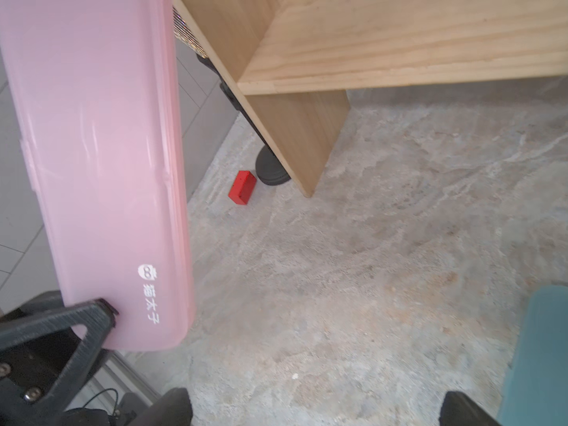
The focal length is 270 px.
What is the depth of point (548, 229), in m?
0.312
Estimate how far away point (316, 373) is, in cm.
36.1
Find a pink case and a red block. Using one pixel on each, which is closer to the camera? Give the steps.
Pink case: pixel (88, 53), depth ≈ 13.5 cm
Red block: pixel (240, 192), depth ≈ 52.2 cm
Comparison: 13.5 < 52.2
Closer to the camera: pink case
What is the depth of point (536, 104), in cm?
37.5
